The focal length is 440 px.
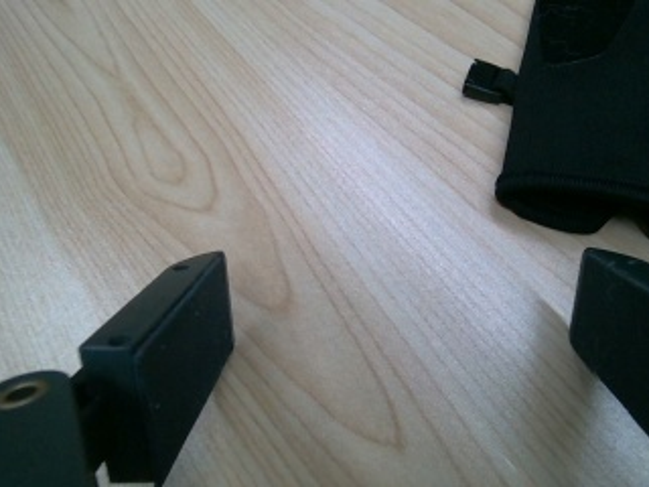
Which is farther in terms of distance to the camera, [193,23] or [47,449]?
[193,23]

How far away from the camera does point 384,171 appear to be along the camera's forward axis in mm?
124

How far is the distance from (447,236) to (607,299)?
4.3cm

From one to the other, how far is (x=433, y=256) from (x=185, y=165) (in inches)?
2.92

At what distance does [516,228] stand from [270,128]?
3.01 inches

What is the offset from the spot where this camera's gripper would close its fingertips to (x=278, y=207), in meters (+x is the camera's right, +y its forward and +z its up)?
(-0.031, 0.009, 0.018)

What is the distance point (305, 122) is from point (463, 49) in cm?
6.2

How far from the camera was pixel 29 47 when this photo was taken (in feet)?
0.517

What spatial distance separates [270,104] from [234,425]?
93mm

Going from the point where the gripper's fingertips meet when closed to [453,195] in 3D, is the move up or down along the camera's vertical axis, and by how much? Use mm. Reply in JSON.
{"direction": "up", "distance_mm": 22}

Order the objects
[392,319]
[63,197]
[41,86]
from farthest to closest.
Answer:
1. [41,86]
2. [63,197]
3. [392,319]

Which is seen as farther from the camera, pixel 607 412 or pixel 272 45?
pixel 272 45

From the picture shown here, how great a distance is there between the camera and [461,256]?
110 millimetres

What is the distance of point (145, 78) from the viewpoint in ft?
0.484

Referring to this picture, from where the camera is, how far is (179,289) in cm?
6.8

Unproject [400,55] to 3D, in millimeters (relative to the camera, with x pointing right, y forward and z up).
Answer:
(26, 147, 64)

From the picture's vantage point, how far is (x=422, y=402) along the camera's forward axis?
0.093 metres

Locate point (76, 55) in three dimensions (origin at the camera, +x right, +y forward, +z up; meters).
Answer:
(-0.083, 0.155, 0.063)

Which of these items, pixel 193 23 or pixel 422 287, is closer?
pixel 422 287

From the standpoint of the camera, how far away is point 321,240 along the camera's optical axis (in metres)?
0.114

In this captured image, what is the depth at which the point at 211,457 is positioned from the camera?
0.299 ft

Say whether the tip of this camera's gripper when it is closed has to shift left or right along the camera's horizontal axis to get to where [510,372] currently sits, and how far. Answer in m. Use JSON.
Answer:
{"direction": "right", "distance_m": 0.023}

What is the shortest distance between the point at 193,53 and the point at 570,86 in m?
0.120

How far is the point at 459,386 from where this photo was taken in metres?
0.095

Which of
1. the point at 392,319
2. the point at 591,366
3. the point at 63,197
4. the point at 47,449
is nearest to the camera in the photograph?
the point at 47,449

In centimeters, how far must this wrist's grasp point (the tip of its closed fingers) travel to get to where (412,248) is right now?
0.8

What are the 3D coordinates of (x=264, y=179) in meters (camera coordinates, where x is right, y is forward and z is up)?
(-0.016, 0.125, 0.018)
